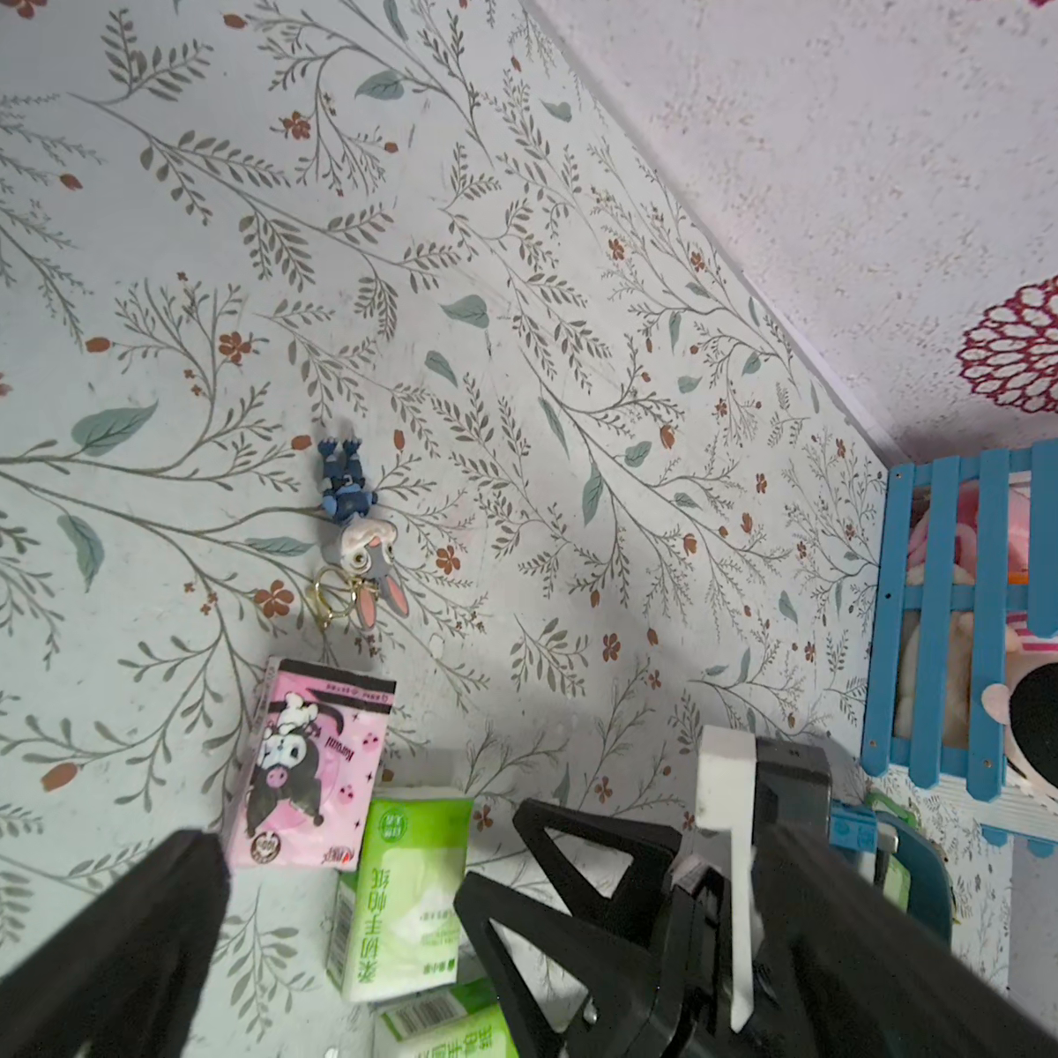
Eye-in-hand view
Prompt: Give me the signed offset of the pink pack from the camera along each of the axes x forward, y left, z up, in mm.
Response: (240, 77, -90)

Prompt: What translation vector, in mm, points from the camera to the rabbit keychain? Axes: x forward, y left, z up.
Response: (260, 66, -3)

